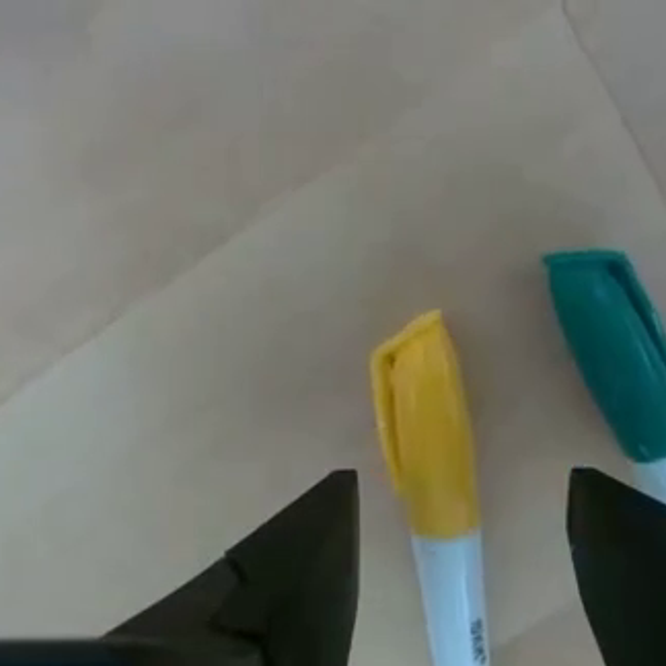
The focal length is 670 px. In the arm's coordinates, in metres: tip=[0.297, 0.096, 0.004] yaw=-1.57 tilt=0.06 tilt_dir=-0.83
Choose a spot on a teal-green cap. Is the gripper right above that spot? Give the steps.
Teal-green cap: at (634, 391)
Spot straight below the gripper: (451, 472)
Gap right in the picture ~ 0.030 m
Gap up in the picture ~ 0.015 m
Picture right, in the arm's axes = (cos(yaw), sin(yaw)) = (cos(-1.57), sin(-1.57)) = (0.001, -1.000)
Picture up, in the arm's axes = (-sin(yaw), cos(yaw)) = (1.000, 0.001)
Move = gap right * picture right + gap up * picture up = 0.030 * (0.001, -1.000) + 0.015 * (1.000, 0.001) = (0.015, -0.030) m
Target = tip + move = (0.297, 0.096) + (0.015, -0.030) = (0.312, 0.066) m
Length of the move = sqrt(0.015**2 + (-0.030)**2) = 0.034 m
Lined up (within 0.02 m)? 0.034 >= 0.02, so no
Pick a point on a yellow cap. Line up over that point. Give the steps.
Yellow cap: at (432, 512)
Spot straight below the gripper: (451, 472)
Gap right in the picture ~ -0.004 m
Gap up in the picture ~ -0.008 m
Picture right, in the arm's axes = (cos(yaw), sin(yaw)) = (cos(-1.57), sin(-1.57)) = (0.001, -1.000)
Picture up, in the arm's axes = (-sin(yaw), cos(yaw)) = (1.000, 0.001)
Move = gap right * picture right + gap up * picture up = -0.004 * (0.001, -1.000) + (-0.008) * (1.000, 0.001) = (-0.008, 0.004) m
Target = tip + move = (0.297, 0.096) + (-0.008, 0.004) = (0.289, 0.100) m
Length of the move = sqrt((-0.008)**2 + 0.004**2) = 0.009 m
Lined up before moving (within 0.02 m)? 0.009 < 0.02, so yes
